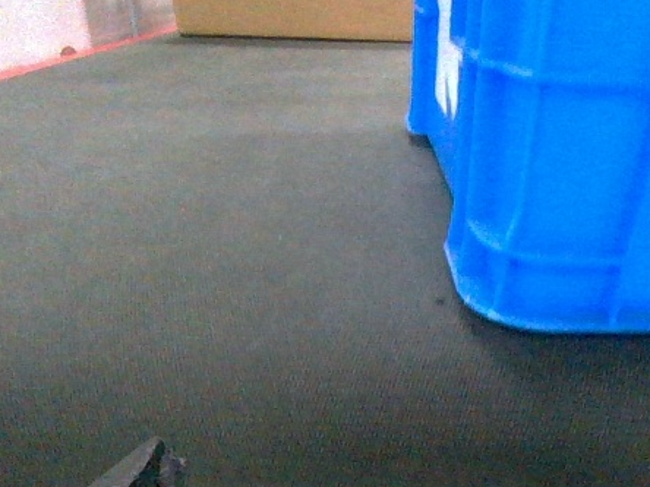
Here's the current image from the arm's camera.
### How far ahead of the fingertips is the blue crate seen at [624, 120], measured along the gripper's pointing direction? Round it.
10cm

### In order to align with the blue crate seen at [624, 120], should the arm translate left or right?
right

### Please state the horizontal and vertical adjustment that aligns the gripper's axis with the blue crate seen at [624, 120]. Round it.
6cm to the right, 4cm up

